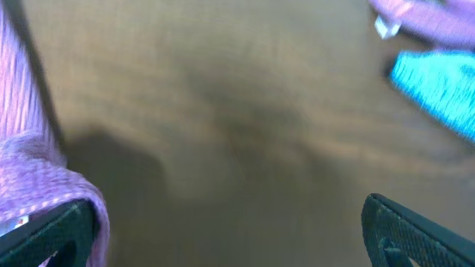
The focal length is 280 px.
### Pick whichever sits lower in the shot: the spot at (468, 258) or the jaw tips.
the spot at (468, 258)

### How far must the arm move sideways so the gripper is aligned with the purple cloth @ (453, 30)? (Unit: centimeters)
22.9 to the right

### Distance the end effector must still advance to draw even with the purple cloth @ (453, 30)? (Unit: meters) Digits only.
0.218

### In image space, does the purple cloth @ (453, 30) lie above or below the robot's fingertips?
above

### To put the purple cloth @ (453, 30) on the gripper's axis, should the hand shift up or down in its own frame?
up

